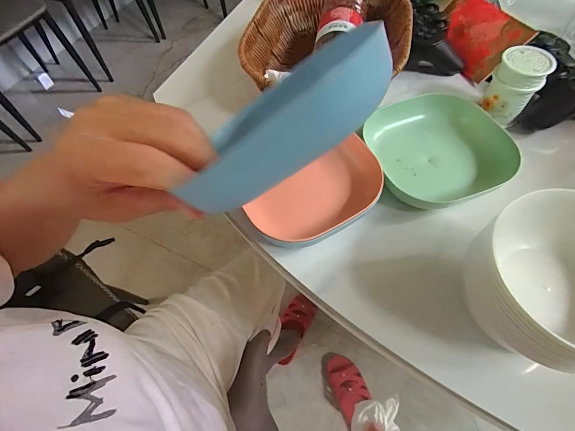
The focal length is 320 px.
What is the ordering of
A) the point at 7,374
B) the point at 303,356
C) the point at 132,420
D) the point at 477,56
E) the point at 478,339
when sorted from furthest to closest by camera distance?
the point at 303,356 → the point at 477,56 → the point at 478,339 → the point at 132,420 → the point at 7,374

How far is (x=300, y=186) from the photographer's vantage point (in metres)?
0.316

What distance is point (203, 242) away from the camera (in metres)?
1.139

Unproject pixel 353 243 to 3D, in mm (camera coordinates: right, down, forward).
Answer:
(65, 28, 312)

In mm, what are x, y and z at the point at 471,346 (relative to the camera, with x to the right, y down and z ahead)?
(154, 110, 265)

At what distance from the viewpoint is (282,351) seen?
3.052 ft

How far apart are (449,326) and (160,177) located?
26.8cm

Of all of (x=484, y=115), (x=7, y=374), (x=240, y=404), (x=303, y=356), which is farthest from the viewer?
(x=303, y=356)

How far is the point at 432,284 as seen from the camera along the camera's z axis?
0.295 meters

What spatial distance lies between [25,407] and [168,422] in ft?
0.388

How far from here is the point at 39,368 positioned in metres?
0.196

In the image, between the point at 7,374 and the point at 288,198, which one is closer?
the point at 7,374

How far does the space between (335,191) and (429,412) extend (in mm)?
832

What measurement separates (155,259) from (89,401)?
984 mm

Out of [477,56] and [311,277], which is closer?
[311,277]

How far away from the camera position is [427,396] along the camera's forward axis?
865mm

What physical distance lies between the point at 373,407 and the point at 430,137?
0.945ft

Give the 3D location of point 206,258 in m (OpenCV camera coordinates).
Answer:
(-0.290, 0.155, 1.132)

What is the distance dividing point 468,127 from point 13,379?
443 mm

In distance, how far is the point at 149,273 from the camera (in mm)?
1122

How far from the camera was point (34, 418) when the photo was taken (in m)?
0.182

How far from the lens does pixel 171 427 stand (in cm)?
26.8

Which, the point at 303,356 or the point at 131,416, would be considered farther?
the point at 303,356
